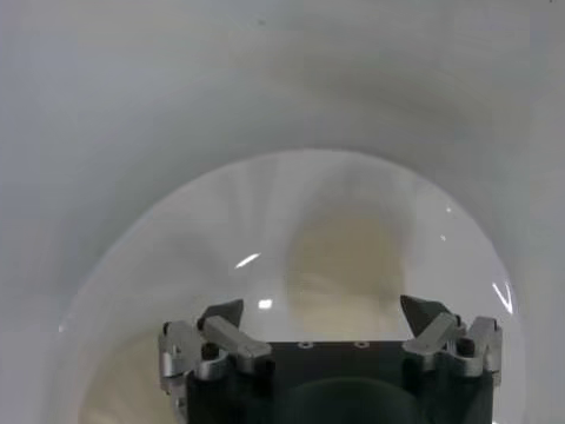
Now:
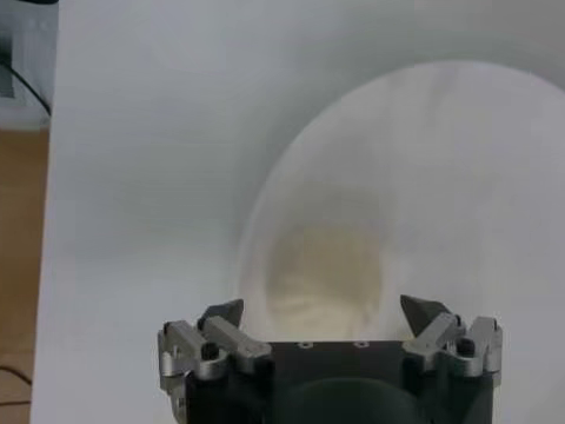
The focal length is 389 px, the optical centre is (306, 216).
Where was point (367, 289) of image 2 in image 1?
hidden
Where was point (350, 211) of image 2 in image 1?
[196, 310]
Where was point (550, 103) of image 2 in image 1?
[414, 189]
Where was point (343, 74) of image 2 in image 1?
[186, 158]
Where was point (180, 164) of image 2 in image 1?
out of view
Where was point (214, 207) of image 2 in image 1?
[29, 315]
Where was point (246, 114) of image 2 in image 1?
[68, 206]
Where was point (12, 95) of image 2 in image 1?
out of view
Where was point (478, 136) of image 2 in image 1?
[341, 222]
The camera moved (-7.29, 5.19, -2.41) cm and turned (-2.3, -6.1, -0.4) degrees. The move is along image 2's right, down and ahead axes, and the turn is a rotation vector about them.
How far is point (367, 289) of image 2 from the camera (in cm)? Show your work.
Same point in image 1: hidden, so can't triangulate
Estimated depth ≈ 28.1 cm
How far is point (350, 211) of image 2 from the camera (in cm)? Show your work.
Same point in image 1: (196, 310)
Lens distortion: small
Corrected for the turn = (196, 310) rotated by (2.3, 6.1, 0.4) degrees = (240, 291)
Shift in x = 240 − 350 = -110 px
Pixels from centre = 240 − 306 = -66 px
Depth = (focal length × move right − pixels from centre × move ahead) ÷ shift = (389 × (-7.29) − (-66) × (-2.41)) ÷ (-110) = (-2835.81 − 159.06) ÷ (-110) = -2994.87 ÷ (-110) = 27.2 cm
